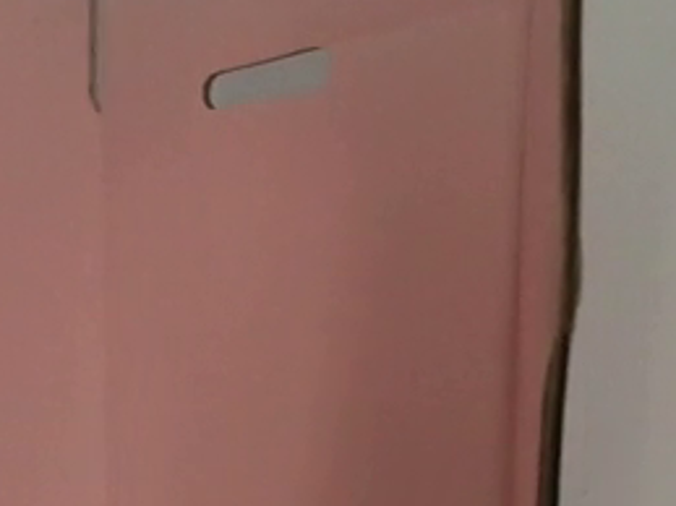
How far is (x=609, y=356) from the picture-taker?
0.304 m

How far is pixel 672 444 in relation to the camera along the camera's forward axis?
0.315 m

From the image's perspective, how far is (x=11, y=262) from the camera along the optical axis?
0.666ft

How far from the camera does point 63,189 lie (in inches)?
7.71

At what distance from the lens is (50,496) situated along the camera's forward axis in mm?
199

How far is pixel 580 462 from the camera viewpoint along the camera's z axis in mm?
298

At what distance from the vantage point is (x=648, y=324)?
0.312 metres

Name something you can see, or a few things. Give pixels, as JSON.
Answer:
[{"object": "paper box", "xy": [241, 455]}]
